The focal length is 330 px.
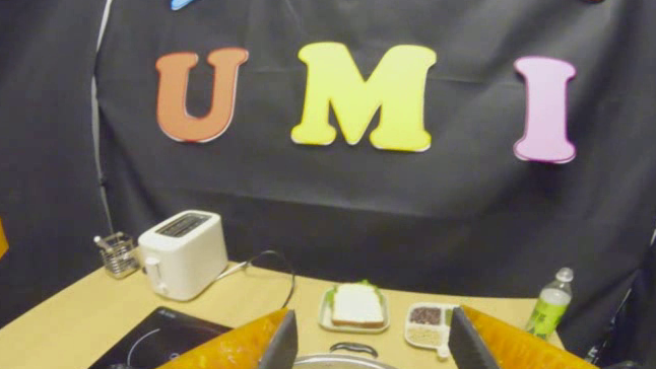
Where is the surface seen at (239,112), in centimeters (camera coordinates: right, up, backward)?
(-24.4, 22.0, -84.2)

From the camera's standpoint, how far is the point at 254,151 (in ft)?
2.85

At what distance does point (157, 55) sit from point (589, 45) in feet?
4.13

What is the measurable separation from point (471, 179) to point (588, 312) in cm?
66.8

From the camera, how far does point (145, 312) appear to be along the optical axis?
0.59 metres

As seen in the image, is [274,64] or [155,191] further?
[155,191]

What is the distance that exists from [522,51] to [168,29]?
3.376 feet

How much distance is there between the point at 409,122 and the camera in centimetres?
79.4

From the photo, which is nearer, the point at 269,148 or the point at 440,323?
the point at 440,323

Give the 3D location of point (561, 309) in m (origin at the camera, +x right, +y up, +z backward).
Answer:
(0.405, -0.257, -0.430)

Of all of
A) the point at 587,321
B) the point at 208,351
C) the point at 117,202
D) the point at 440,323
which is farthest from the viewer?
the point at 117,202

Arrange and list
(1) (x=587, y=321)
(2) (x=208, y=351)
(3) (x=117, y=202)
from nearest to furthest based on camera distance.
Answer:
(2) (x=208, y=351), (1) (x=587, y=321), (3) (x=117, y=202)

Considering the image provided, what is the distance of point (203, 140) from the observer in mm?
874

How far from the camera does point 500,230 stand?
768 mm

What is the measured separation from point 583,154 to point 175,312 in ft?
3.41

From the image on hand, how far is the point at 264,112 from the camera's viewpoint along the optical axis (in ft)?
2.78

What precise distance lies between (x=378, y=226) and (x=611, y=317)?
0.90 m

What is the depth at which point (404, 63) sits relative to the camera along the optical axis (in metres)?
0.77

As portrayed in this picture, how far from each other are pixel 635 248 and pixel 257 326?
1.08 m

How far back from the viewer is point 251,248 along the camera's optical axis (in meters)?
0.94

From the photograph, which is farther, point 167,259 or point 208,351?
point 167,259

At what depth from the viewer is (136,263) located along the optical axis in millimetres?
765

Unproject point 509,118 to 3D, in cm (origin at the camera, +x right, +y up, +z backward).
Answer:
(44.7, 19.2, -70.8)
